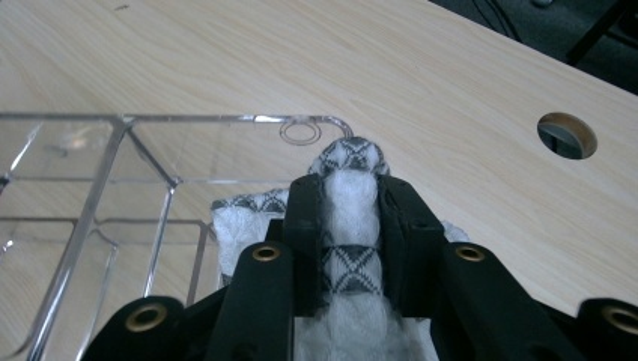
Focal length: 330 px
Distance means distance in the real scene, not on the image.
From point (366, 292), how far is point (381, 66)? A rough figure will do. 277 mm
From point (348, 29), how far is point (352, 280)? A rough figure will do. 317 mm
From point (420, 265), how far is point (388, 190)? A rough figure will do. 24 mm
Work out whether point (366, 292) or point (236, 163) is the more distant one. point (236, 163)
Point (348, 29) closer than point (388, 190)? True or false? false
